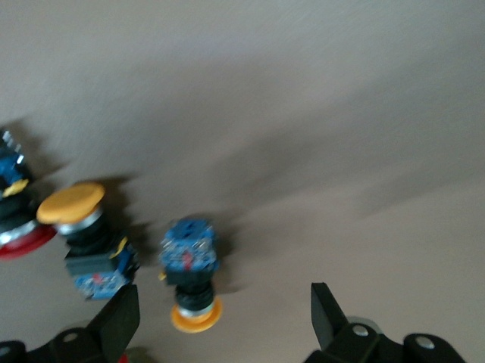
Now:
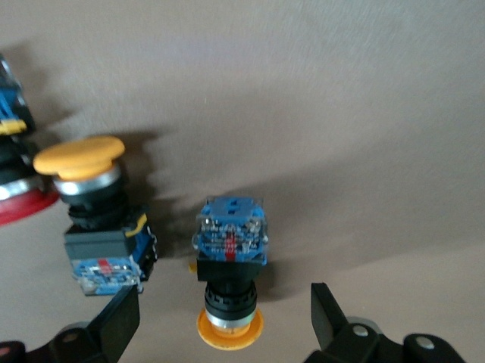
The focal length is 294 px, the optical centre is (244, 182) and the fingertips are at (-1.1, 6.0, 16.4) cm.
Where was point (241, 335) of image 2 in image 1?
[204, 320]
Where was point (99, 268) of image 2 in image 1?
[94, 279]
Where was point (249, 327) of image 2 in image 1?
[211, 313]
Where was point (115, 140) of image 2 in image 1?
[95, 188]
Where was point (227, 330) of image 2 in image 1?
[193, 317]
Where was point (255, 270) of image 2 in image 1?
[209, 274]
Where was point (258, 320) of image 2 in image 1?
[217, 308]
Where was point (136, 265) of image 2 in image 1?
[121, 275]
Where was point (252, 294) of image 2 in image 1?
[209, 291]
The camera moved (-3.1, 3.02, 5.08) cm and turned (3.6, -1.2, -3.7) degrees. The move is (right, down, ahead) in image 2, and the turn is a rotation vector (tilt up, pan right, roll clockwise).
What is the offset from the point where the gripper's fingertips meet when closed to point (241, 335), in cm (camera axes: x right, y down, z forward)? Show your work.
In image 1: (204, 320)
Lens distortion: small
With the camera's turn undone = (204, 320) rotated by (-3.6, 1.2, 3.7) degrees = (199, 340)
Shift in x = 199 − 241 = -42 px
Pixels from centre = 199 − 244 = -45 px
Depth = (focal length × move right − pixels from centre × move ahead) / shift = (294 × (-3.1) − (-45) × 5.08) / (-42) = (-911.4 − (-228.6)) / (-42) = -682.8 / (-42) = 16.3 cm
Right of the camera = (x − centre x) × depth / focal length = (241 − 244) × 16.3 / 294 = -0.2 cm
Down from the camera = (y − centre y) × depth / focal length = (335 − 182) × 16.3 / 294 = 8.5 cm
Offset = (right, down, depth) − fingertips = (-0.2, 8.5, 16.3) − (-1.1, 6.0, 16.4) = (0.9, 2.5, -0.1) cm
Between the fingers? no
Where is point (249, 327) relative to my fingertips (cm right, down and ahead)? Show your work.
In image 1: (211, 313)
Lens distortion: small
With the camera's turn undone = (211, 313) rotated by (-3.6, 1.2, 3.7) degrees = (207, 333)
Shift in x = 207 − 249 = -42 px
Pixels from centre = 207 − 244 = -37 px
Depth = (focal length × move right − pixels from centre × move ahead) / shift = (294 × (-3.1) − (-37) × 5.08) / (-42) = (-911.4 − (-187.96)) / (-42) = -723.44 / (-42) = 17.2 cm
Right of the camera = (x − centre x) × depth / focal length = (249 − 244) × 17.2 / 294 = 0.3 cm
Down from the camera = (y − centre y) × depth / focal length = (327 − 182) × 17.2 / 294 = 8.5 cm
Offset = (right, down, depth) − fingertips = (0.3, 8.5, 17.2) − (-1.1, 6.0, 16.4) = (1.4, 2.5, 0.8) cm
Between the fingers? no
